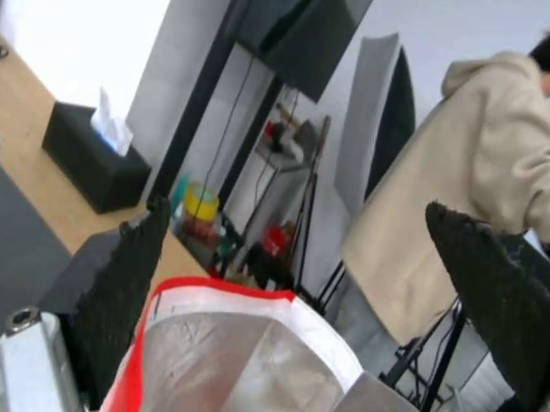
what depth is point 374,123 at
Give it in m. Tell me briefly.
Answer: Looking through the camera, point 374,123 is about 1.47 meters away.
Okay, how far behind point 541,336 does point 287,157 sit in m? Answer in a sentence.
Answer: Point 287,157 is farther from the camera than point 541,336 by 1.99 meters.
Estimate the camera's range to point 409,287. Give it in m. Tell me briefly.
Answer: In camera coordinates, point 409,287 has a depth of 0.88 meters.
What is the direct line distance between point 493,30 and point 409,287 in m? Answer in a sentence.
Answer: The direct distance between point 493,30 and point 409,287 works out to 2.12 meters.
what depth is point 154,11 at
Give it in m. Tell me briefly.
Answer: The photo places point 154,11 at a depth of 0.79 meters.
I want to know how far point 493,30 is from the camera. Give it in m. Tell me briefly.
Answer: The camera is separated from point 493,30 by 2.24 meters.
